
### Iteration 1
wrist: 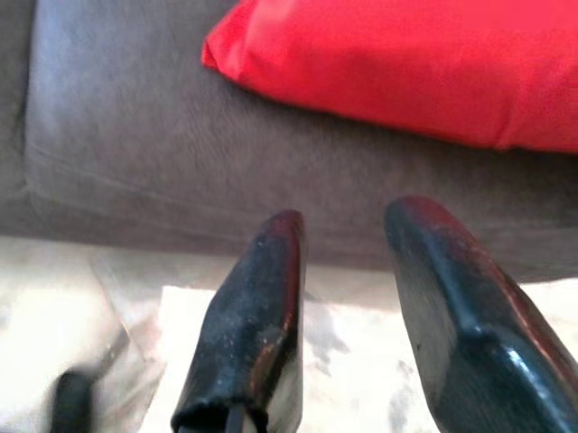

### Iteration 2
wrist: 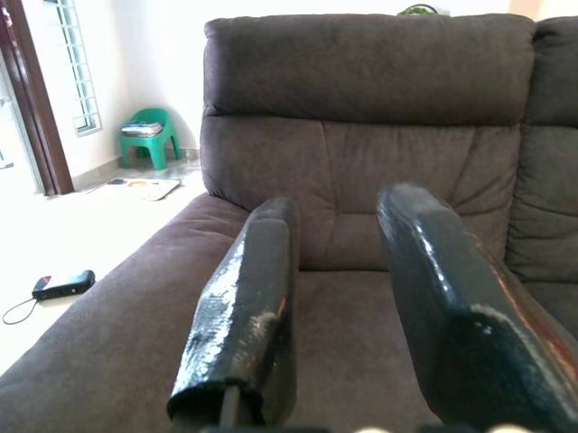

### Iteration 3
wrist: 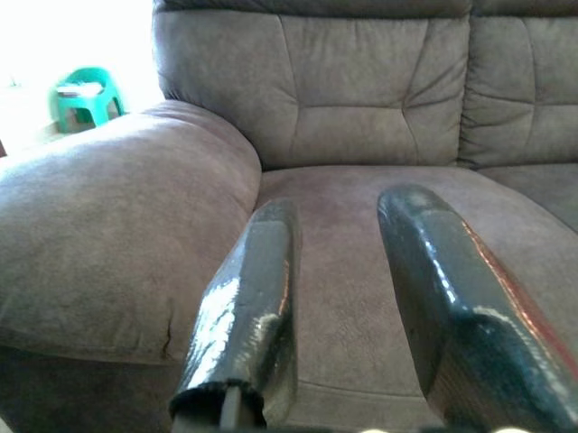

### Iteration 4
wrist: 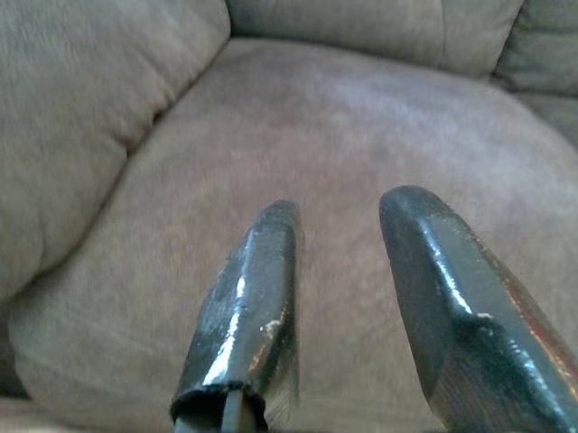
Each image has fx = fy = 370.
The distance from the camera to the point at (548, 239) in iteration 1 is 12.5 in.
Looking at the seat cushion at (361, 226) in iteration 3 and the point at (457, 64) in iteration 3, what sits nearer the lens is the seat cushion at (361, 226) in iteration 3.
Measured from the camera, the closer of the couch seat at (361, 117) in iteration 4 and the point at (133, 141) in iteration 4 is the point at (133, 141) in iteration 4.
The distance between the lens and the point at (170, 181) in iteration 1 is 11.5 in.
